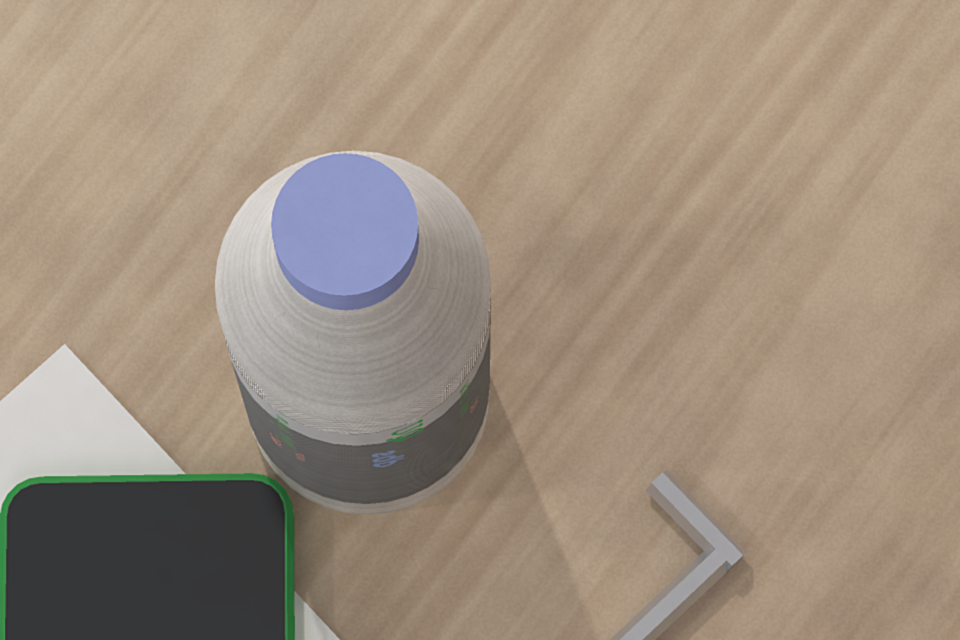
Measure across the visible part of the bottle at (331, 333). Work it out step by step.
Physical span ≈ 5.9 cm
Edges: (223, 333), (490, 333)
Apparent span = 490 - 223 = 267 px
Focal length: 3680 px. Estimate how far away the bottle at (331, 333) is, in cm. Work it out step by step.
Depth = focal length × physical span / apparent span = 3680 × 5.9 / 267 = 81.3 cm
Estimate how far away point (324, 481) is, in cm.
87.0
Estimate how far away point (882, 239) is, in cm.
92.1
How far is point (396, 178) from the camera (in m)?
0.752
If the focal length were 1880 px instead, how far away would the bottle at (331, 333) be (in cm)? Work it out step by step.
Depth = focal length × physical span / apparent span = 1880 × 5.9 / 267 = 41.5 cm
